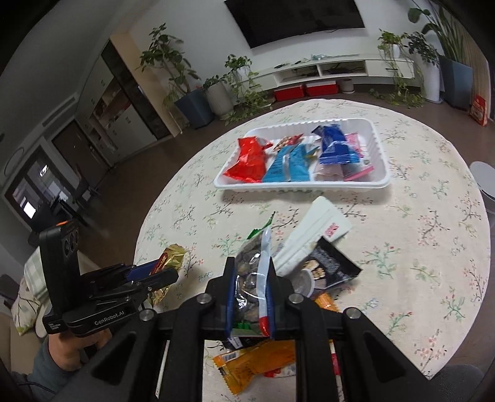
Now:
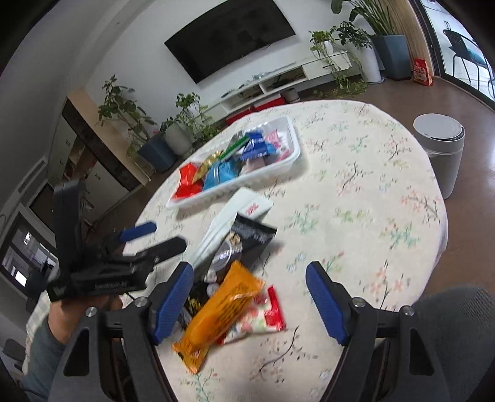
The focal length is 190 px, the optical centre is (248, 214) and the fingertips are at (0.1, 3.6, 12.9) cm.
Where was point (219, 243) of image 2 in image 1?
[295, 267]
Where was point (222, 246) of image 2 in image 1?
[302, 275]
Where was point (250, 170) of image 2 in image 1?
[326, 173]
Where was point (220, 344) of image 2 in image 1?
[269, 377]
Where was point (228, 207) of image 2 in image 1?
[307, 221]
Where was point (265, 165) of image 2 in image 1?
[345, 174]
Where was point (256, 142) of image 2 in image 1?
[338, 143]
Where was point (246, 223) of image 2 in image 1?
[329, 253]
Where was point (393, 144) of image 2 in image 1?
[468, 204]
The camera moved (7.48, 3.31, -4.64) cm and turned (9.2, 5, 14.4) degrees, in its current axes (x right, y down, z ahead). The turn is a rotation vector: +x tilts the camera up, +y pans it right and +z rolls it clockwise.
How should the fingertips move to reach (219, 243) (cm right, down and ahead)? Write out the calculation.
Match in image 1: (295, 267)
Lens distortion: small
Corrected for the turn = (295, 267) rotated by (-9.2, -5, -14.4) degrees = (296, 288)
Parallax in x = 296 - 219 = 77 px
Pixels from centre = 296 - 248 = 48 px
Depth = (focal length · move right - pixels from centre · move ahead) / parallax = (190 · 7.48 - 48 · (-4.64)) / 77 = (1421.2 - (-222.72)) / 77 = 1643.92 / 77 = 21.3 cm
Right of the camera = (x - centre x) · depth / focal length = (219 - 248) · 21.3 / 190 = -3.3 cm
Down from the camera = (y - centre y) · depth / focal length = (243 - 214) · 21.3 / 190 = 3.3 cm
Offset = (right, down, depth) - fingertips = (-3.3, 3.3, 21.3) - (0.1, 3.6, 12.9) = (-3.4, -0.3, 8.4) cm
Between the fingers? no
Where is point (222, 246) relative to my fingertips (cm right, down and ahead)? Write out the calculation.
Match in image 1: (302, 275)
Lens distortion: small
Corrected for the turn = (302, 275) rotated by (-9.2, -5, -14.4) degrees = (305, 294)
Parallax in x = 305 - 222 = 83 px
Pixels from centre = 305 - 248 = 57 px
Depth = (focal length · move right - pixels from centre · move ahead) / parallax = (190 · 7.48 - 57 · (-4.64)) / 83 = (1421.2 - (-264.48)) / 83 = 1685.68 / 83 = 20.3 cm
Right of the camera = (x - centre x) · depth / focal length = (222 - 248) · 20.3 / 190 = -2.8 cm
Down from the camera = (y - centre y) · depth / focal length = (246 - 214) · 20.3 / 190 = 3.4 cm
Offset = (right, down, depth) - fingertips = (-2.8, 3.4, 20.3) - (0.1, 3.6, 12.9) = (-2.9, -0.2, 7.4) cm
Between the fingers? no
